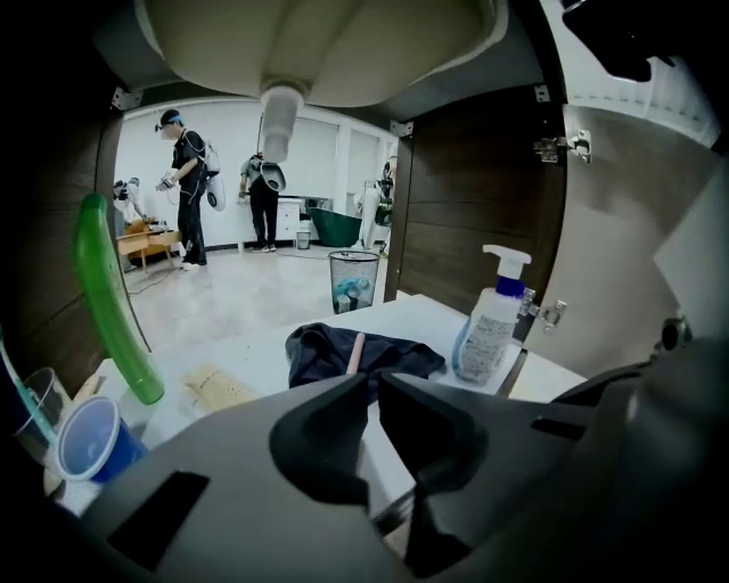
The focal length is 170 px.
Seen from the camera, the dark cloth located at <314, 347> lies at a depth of 19.8 centimeters.
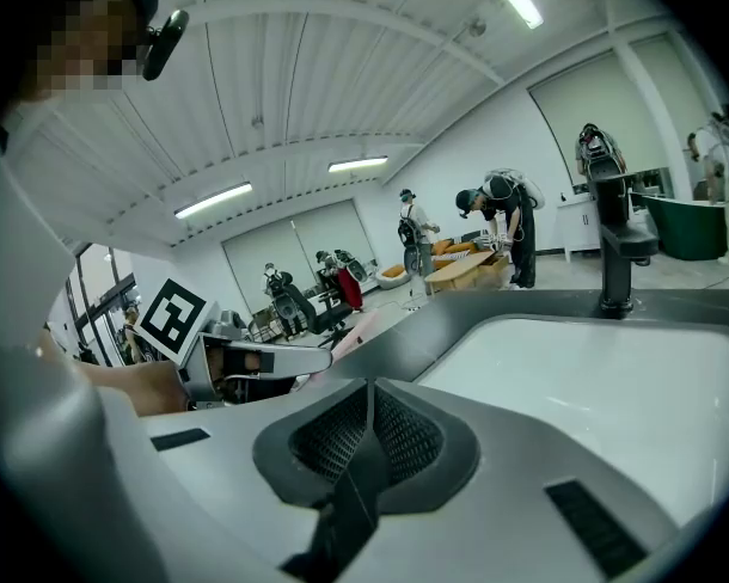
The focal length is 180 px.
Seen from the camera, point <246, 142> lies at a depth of 168.7 centimeters.
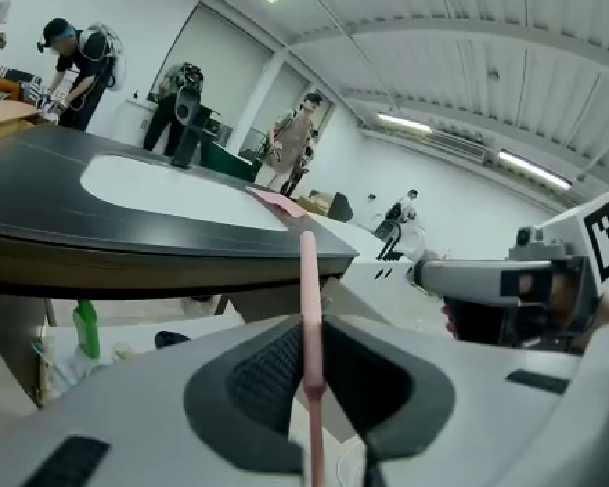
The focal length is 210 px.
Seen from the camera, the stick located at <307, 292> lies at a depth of 13.1 centimeters.
